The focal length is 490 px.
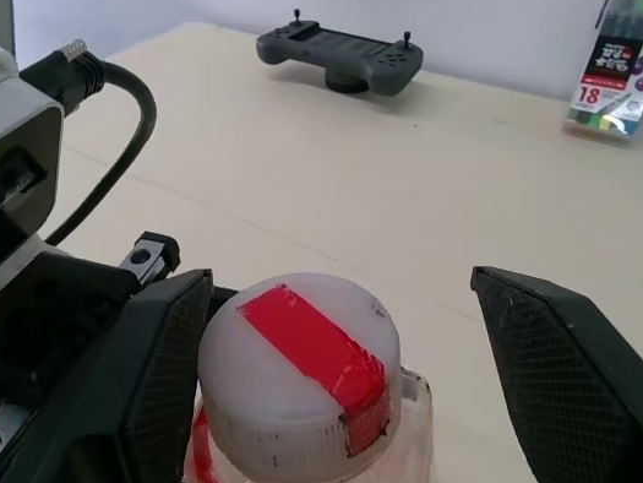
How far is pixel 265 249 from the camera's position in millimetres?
392

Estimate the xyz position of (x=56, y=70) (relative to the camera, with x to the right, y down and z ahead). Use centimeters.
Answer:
(-7.2, -4.6, 12.6)

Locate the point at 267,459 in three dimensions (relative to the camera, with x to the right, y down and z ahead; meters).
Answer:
(-0.010, 0.040, 0.088)

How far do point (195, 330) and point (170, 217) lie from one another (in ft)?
1.16

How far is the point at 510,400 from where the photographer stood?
0.09 meters

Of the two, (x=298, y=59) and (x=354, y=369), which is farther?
(x=298, y=59)

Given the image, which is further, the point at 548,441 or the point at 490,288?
the point at 490,288

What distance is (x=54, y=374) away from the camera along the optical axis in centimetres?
10.5

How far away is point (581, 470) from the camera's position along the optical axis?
67 mm

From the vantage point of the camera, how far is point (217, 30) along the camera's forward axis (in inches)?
31.68

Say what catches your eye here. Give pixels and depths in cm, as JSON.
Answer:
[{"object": "red strip", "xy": [320, 343], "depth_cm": 9.1}]

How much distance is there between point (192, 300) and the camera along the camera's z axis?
0.291 feet

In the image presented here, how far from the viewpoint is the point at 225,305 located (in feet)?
0.33

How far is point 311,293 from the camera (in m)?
0.10

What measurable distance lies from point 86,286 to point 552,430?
0.11 meters

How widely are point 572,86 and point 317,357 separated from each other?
62.5 centimetres

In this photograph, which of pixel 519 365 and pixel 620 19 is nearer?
pixel 519 365

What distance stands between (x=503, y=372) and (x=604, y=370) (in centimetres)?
2.7
